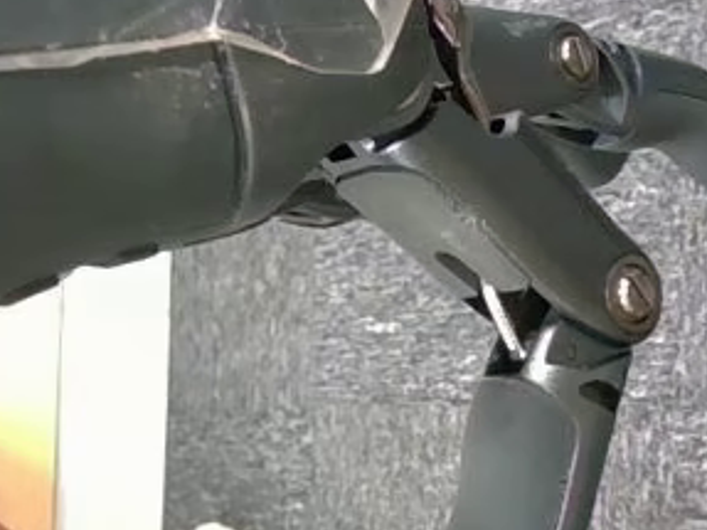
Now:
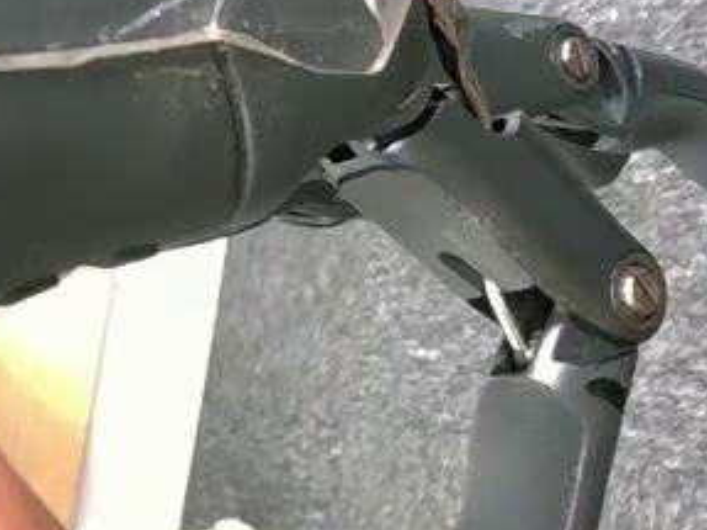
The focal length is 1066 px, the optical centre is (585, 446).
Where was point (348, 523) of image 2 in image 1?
[328, 508]
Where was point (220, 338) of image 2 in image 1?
[177, 348]
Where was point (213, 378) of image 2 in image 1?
[174, 387]
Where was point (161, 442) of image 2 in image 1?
[131, 459]
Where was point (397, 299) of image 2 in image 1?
[348, 279]
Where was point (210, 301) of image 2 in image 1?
[165, 315]
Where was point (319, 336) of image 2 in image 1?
[275, 329]
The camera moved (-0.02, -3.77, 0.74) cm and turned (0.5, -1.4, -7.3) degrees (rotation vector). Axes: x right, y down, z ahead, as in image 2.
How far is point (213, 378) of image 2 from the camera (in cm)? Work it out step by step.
Same point in image 1: (174, 387)
Lens distortion: small
With the camera's turn undone = (174, 387) rotated by (-0.5, 1.4, 7.3) degrees = (214, 347)
Parallax in y = 347 - 378 = -31 px
Pixels from centre = 347 - 446 = -99 px
Depth = (focal length * move down - pixels from centre * move ahead) / parallax = (1066 * (-3.77) - (-99) * 0.74) / (-31) = (-4018.82 - (-73.26)) / (-31) = -3945.56 / (-31) = 127.3 cm
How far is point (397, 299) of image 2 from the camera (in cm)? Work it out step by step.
Same point in image 1: (348, 279)
Lens distortion: small
With the camera's turn undone = (348, 279) rotated by (-0.5, 1.4, 7.3) degrees = (398, 262)
Parallax in y = 262 - 299 = -37 px
Pixels from centre = 262 - 446 = -184 px
Depth = (focal length * move down - pixels from centre * move ahead) / parallax = (1066 * (-3.77) - (-184) * 0.74) / (-37) = (-4018.82 - (-136.16)) / (-37) = -3882.66 / (-37) = 104.9 cm
